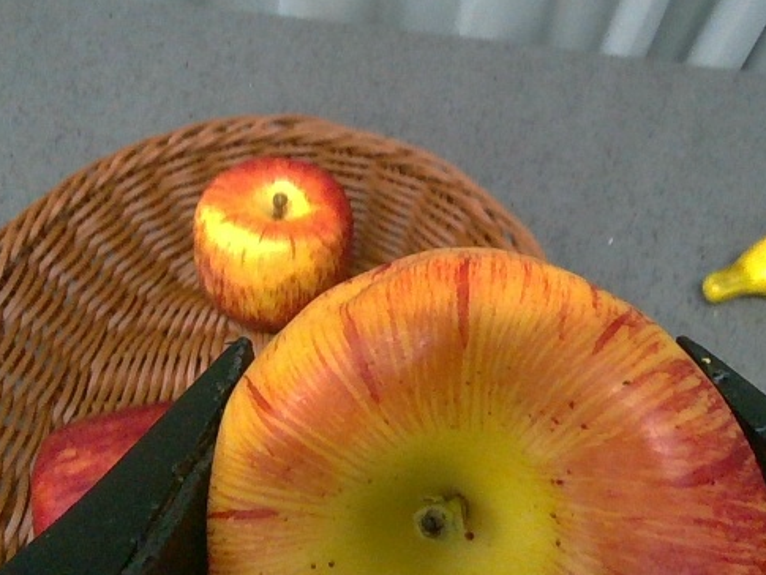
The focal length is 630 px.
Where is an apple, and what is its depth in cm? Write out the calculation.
Location: (466, 417)
Edge pixels: (223, 417), (733, 417)
Apparent size = 733 - 223 = 510 px
True size ≈ 5.7 cm
Depth = focal length * true size / apparent size = 630 * 5.7 / 510 = 7.0 cm
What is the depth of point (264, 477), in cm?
6.7
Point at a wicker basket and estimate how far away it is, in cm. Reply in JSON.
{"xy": [81, 315], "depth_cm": 27.1}
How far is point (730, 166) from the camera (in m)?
0.429
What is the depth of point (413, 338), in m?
0.068
